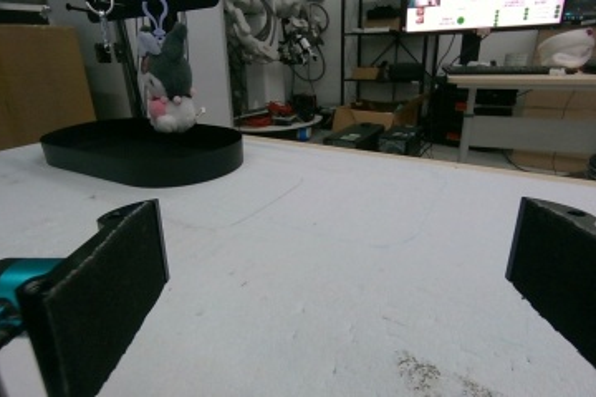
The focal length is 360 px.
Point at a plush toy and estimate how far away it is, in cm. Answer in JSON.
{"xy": [164, 70], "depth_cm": 42.8}
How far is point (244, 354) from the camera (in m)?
0.169
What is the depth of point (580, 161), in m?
2.032
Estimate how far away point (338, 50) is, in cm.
326.0
